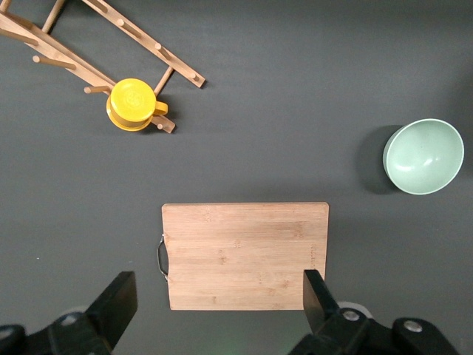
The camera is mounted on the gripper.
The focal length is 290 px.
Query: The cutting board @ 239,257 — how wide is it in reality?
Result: Approx. 32.5 centimetres
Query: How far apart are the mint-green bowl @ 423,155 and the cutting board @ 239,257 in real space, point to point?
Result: Approx. 40.7 centimetres
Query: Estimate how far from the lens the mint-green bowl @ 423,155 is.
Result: Approx. 53.6 centimetres
